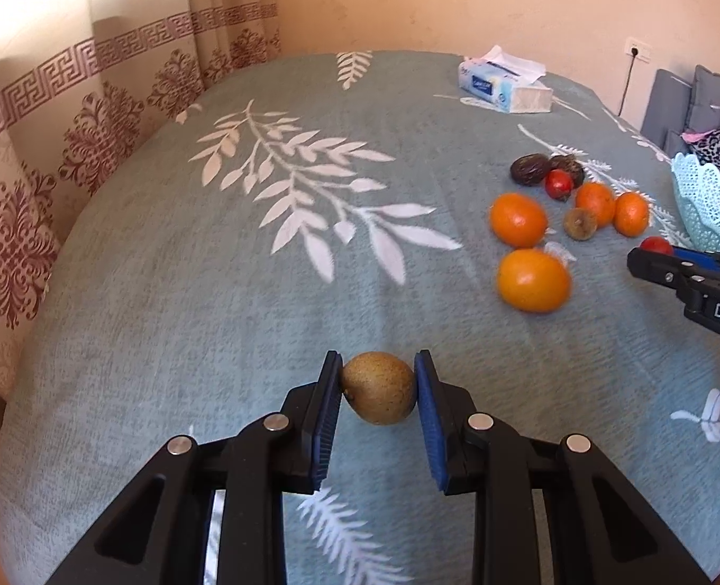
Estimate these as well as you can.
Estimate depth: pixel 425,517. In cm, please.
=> about 11.1 centimeters
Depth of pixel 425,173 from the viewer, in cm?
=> about 26.7 centimeters
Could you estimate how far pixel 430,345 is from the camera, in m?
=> about 0.163 meters
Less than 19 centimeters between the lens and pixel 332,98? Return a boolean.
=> false
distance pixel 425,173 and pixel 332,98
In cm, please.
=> about 22.0 centimeters
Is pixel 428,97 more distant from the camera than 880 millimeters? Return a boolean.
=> false
